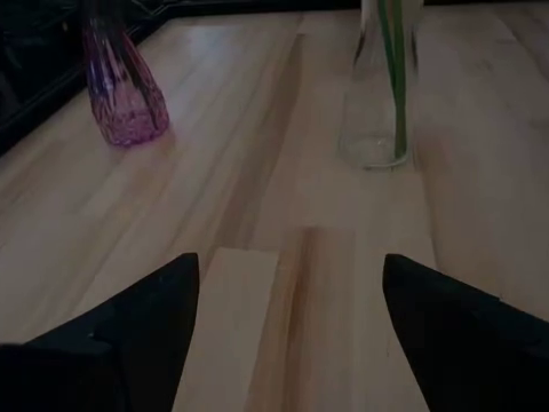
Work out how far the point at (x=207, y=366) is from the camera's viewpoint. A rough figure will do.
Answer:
~186 millimeters
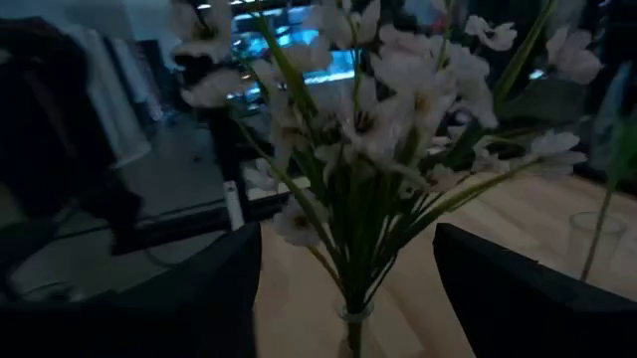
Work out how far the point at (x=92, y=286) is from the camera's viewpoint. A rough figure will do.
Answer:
~1855 millimeters
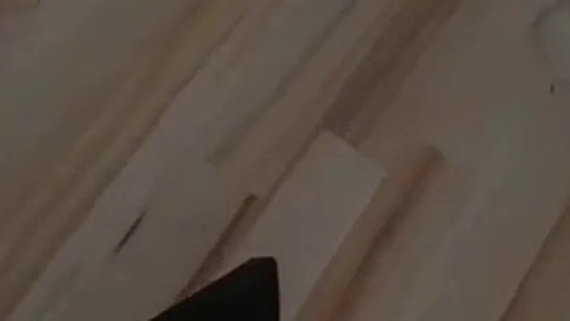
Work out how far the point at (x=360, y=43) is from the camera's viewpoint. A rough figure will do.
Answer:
~367 millimeters
